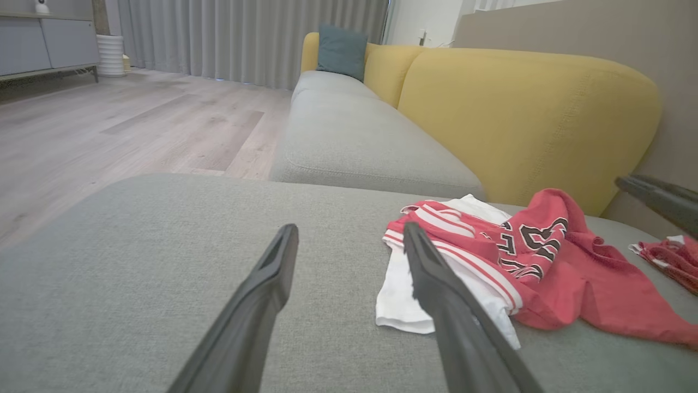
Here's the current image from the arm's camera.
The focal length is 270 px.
### Measured from the camera, is point (219, 133) farther than point (288, 27)? Return a boolean.
false

### What distance separates the yellow upholstered backrest located at (523, 109) from point (219, 133)? Report lengths in centimetres. Use a full sentence.
A straight line from the yellow upholstered backrest located at (523, 109) to point (219, 133) would be 158.9 centimeters long.

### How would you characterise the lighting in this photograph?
Bright, soft and even

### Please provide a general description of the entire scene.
The photo shows a living area with a grey sofa that has yellow backrests and a dark teal cushion at its far end. Red and white clothing lies crumpled on the near seat, with two dark gripper fingers extending in from the bottom edge. A light wood floor, a grey cabinet and long grey curtains are visible in the background.

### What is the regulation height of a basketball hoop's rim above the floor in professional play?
The rim stands 10 feet, or about 3.05 metres, above the floor.

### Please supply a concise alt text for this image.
Gripper above a sofa with crumpled clothing

### Pick the nearer of the yellow upholstered backrest located at (523, 109) and point (174, 228). Use a full sentence.
Of the yellow upholstered backrest located at (523, 109) and point (174, 228), the shallower in depth is point (174, 228).

### Tell me the distance between the camera and point (422, 183). Report lengths in centimetres. Use a full sentence.
Measured from the camera, point (422, 183) is 64.9 centimeters away.

